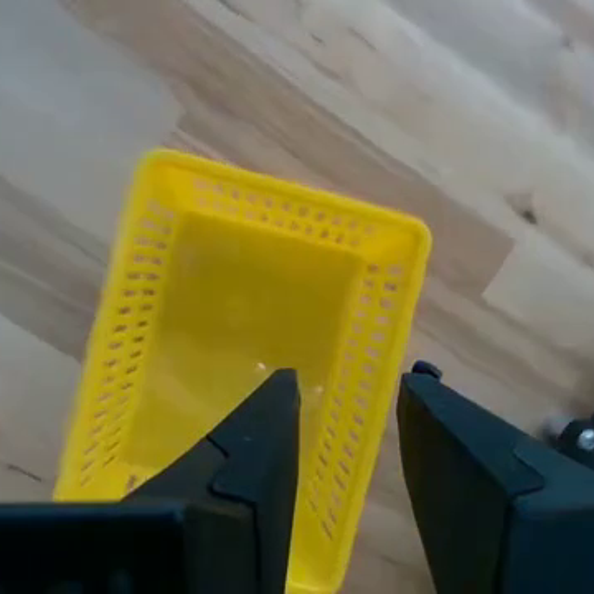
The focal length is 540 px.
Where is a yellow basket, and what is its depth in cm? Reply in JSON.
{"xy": [243, 330], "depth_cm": 25.6}
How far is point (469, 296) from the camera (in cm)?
27.0
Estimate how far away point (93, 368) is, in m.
0.189
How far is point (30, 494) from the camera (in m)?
0.248
